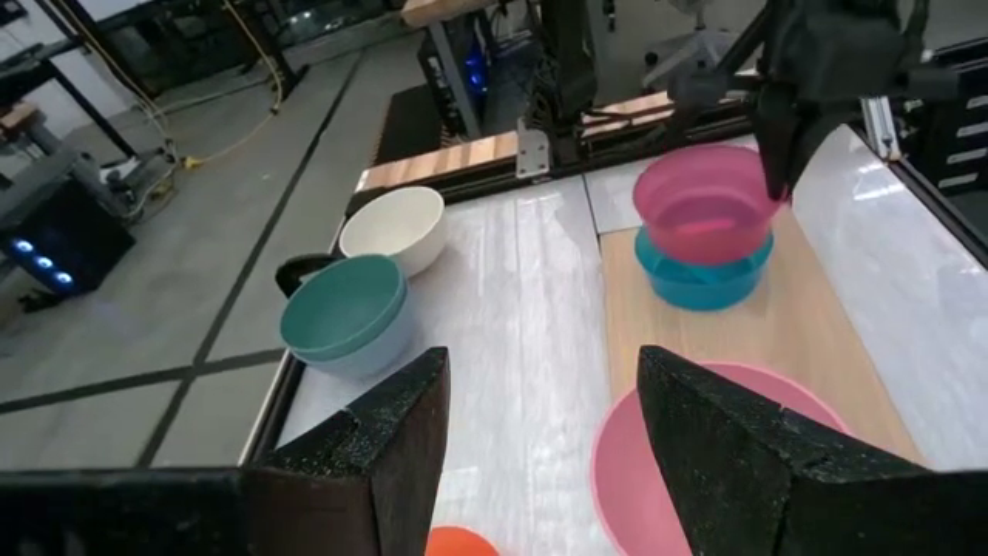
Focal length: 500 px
Please identify which of the large pale pink bowl @ (633, 501) and the blue bowl @ (698, 288) is closest to the gripper fingertips. Use a full sentence.

Relative to the fingertips, the closer of the large pale pink bowl @ (633, 501) and the blue bowl @ (698, 288) is the large pale pink bowl.

